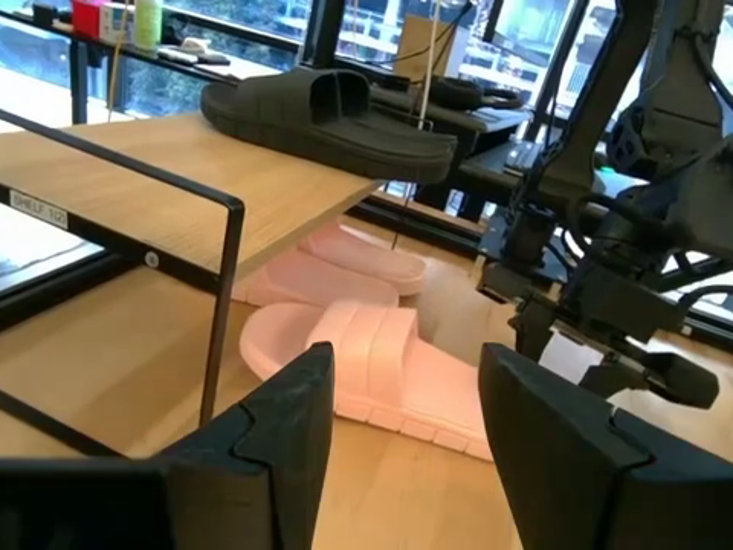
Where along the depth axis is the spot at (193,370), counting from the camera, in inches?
13.9
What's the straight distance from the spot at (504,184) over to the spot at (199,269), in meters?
0.946
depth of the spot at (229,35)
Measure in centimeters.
301.6
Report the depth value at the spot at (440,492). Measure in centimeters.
31.0
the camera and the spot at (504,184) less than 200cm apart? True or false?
true
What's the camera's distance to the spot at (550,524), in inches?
2.7
